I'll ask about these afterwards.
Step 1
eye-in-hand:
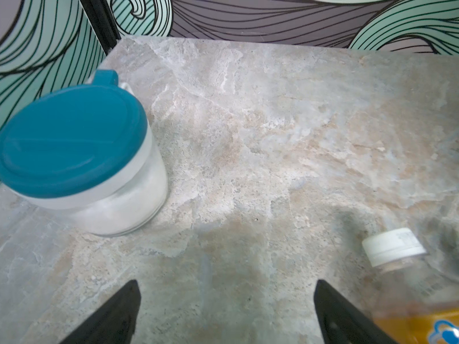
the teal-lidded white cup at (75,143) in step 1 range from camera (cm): 11.1
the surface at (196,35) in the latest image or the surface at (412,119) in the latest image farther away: surface at (196,35) in the latest image
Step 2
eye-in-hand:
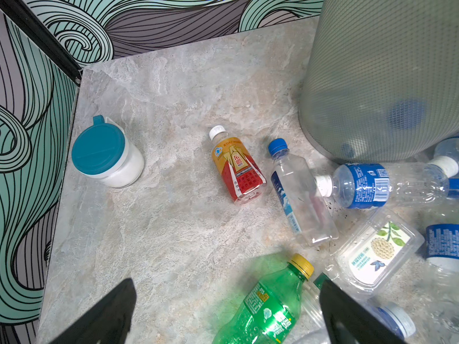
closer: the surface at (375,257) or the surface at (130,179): surface at (375,257)
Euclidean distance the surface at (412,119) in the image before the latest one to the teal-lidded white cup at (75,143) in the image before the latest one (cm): 34.5
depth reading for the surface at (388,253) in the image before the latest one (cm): 11.8
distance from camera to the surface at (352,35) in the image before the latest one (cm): 34.7
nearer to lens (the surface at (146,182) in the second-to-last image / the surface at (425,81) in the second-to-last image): surface at (146,182) in the second-to-last image
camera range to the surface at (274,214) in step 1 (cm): 17.4
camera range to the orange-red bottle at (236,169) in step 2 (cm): 29.1
